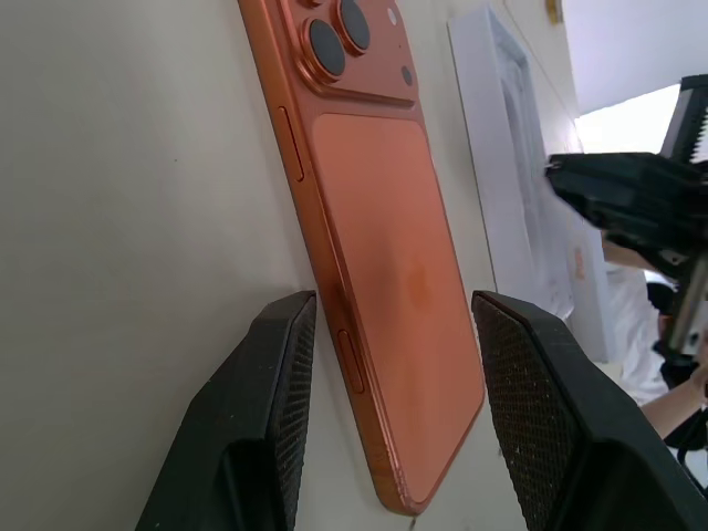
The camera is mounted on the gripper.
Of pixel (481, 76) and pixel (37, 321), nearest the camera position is pixel (37, 321).
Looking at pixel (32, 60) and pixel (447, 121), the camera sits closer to pixel (32, 60).
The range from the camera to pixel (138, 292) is seven centimetres.
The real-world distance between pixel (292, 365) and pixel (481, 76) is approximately twenty-one centimetres.
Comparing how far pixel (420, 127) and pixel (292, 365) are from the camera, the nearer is pixel (292, 365).
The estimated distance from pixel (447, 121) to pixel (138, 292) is eighteen centimetres.
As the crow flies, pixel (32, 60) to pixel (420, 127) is thirteen centimetres.
